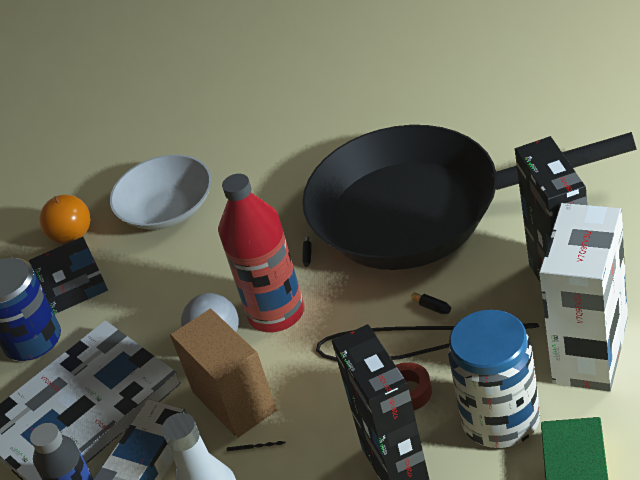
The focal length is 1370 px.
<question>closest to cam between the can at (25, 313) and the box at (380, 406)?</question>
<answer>the box</answer>
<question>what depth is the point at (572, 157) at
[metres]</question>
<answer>1.63 m</answer>
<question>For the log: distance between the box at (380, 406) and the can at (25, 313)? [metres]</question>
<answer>0.51 m</answer>
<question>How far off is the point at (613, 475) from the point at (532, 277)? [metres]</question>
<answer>0.29 m</answer>
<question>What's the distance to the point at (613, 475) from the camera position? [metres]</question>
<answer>1.36 m</answer>
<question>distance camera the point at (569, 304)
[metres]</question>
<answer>1.36 m</answer>
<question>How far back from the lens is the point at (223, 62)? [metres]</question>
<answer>2.01 m</answer>
